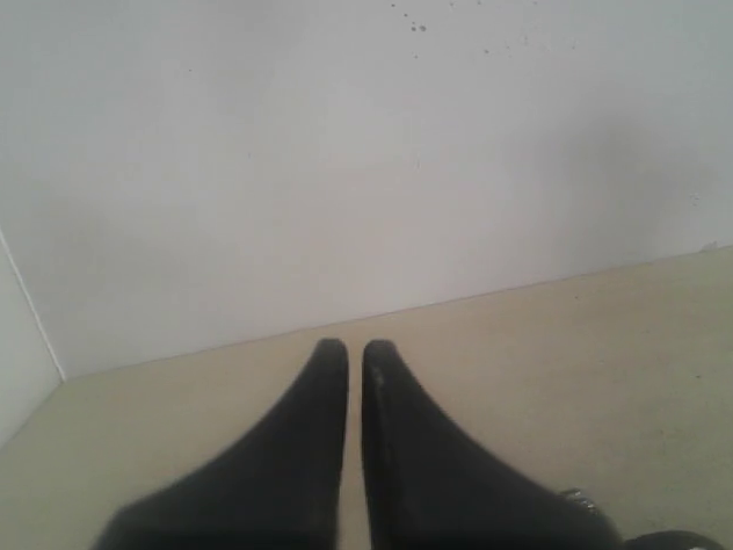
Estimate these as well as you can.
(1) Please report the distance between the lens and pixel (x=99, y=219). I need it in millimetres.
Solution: From the lens, pixel (x=99, y=219) is about 583 mm away.
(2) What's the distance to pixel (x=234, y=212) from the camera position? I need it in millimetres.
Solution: The distance between the lens and pixel (x=234, y=212) is 589 mm.
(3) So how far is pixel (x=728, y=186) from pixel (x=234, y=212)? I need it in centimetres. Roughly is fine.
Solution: The estimated distance from pixel (x=234, y=212) to pixel (x=728, y=186) is 52 cm.
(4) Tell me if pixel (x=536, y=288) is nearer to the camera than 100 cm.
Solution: Yes
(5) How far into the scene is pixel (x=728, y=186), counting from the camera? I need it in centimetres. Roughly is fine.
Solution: Pixel (x=728, y=186) is at a depth of 61 cm.
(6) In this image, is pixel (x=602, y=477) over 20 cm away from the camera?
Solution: Yes
